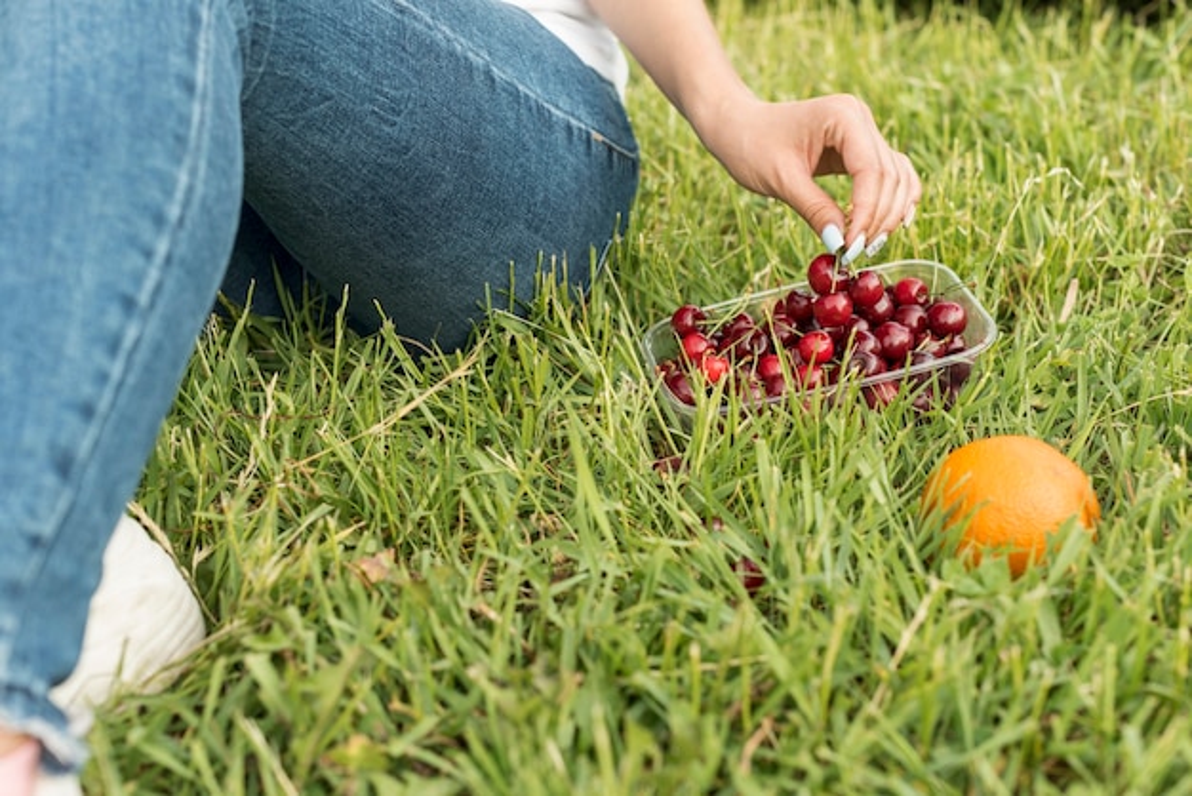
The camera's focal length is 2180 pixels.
Q1. I want to know how far the clear plastic container is from the camera. Reply in plain English.
A1. The clear plastic container is at a depth of 42.6 inches.

Q2. Would a 1.7 inches slot accommodate the orange widthwise? Write 1 for yes and 0 for no.
A2. 0

Q3. Give me the longest visible dimension of the clear plastic container. Reply in plain English.
A3. The span of the clear plastic container along its longest direction is 7.3 inches.

Q4. Where along the depth axis is the orange, counting from the camera? Reply in plain English.
A4. The camera sees the orange at a depth of 37.9 inches.

